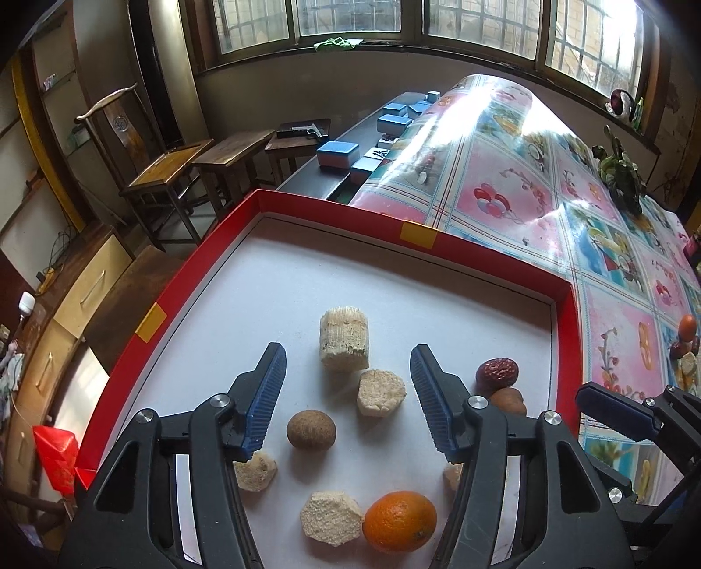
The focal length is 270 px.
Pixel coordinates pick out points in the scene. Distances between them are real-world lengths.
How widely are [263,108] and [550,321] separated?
5.484 ft

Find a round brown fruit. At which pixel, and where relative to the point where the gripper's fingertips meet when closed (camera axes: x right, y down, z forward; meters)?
(311,429), offset (-0.016, 0.029, -0.024)

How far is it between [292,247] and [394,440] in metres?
0.15

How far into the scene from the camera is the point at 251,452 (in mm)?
67

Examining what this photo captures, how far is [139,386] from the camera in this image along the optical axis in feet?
0.43

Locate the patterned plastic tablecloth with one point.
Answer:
(614, 350)

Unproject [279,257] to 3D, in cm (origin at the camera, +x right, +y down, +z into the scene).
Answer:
(-5.0, -2.1, 19.6)

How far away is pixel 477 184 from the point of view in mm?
242

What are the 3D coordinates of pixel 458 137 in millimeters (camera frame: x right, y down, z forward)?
(131, -175, 265)

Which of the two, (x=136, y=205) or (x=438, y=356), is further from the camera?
(x=136, y=205)

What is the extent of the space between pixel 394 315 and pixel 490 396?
0.08 meters

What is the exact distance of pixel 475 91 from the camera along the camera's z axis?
327mm

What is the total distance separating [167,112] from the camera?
1050 millimetres

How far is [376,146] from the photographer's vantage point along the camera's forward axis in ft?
1.00

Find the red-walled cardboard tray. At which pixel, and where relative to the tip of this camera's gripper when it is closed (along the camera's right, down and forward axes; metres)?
(438, 233), offset (0.062, -0.070, 0.044)

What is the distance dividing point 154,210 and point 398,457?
4.949 ft

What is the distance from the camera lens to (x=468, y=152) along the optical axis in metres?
0.26

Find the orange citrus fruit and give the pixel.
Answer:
(398, 520)

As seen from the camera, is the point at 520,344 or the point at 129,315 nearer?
the point at 520,344

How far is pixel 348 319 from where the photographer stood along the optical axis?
0.13 m

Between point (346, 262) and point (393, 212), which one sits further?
point (393, 212)
